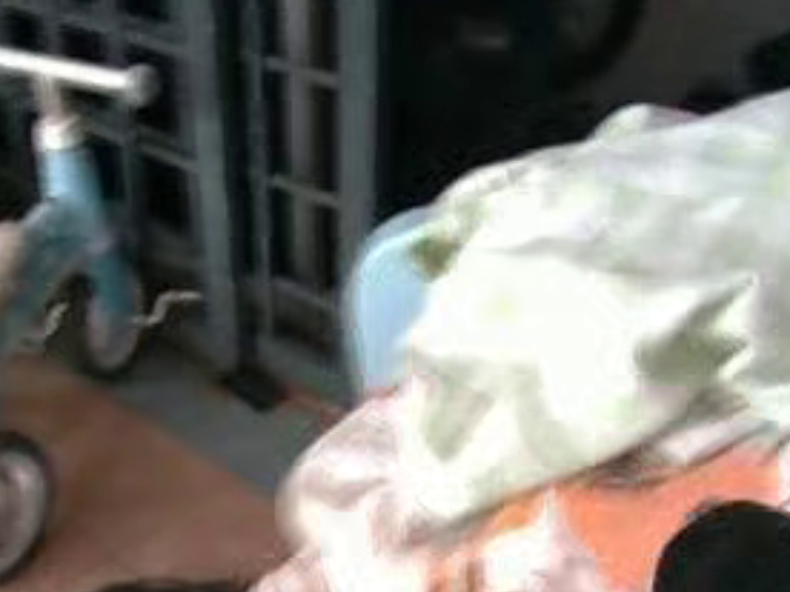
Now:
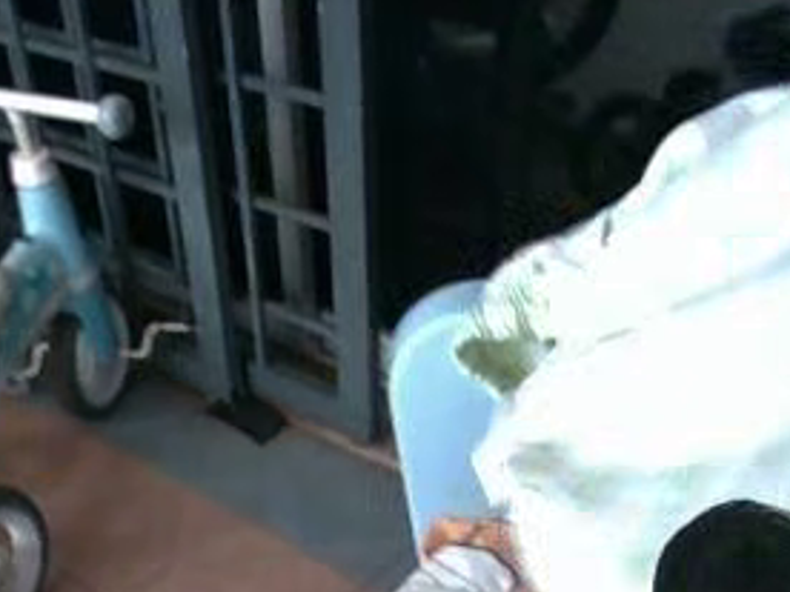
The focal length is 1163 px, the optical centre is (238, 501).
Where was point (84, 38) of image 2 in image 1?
[116, 13]
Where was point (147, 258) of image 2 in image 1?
[164, 229]
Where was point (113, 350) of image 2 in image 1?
[126, 315]
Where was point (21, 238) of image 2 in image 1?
[44, 200]
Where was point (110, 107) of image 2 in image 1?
[136, 75]
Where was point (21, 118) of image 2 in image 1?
[51, 84]
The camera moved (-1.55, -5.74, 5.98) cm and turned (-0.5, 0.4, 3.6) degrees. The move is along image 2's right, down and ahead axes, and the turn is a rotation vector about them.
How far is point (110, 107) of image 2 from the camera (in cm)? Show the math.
In image 1: (136, 75)
Lens distortion: small
With the camera's turn undone = (136, 75) rotated by (0.5, -0.4, -3.6) degrees = (100, 71)
Shift in y = 71 - 107 = -36 px
Pixels from centre = 71 - 501 = -430 px
Depth = (focal length * move down - pixels from centre * move ahead) / shift = (1163 * (-5.74) - (-430) * 5.98) / (-36) = (-6675.62 - (-2571.4)) / (-36) = -4104.22 / (-36) = 114.0 cm
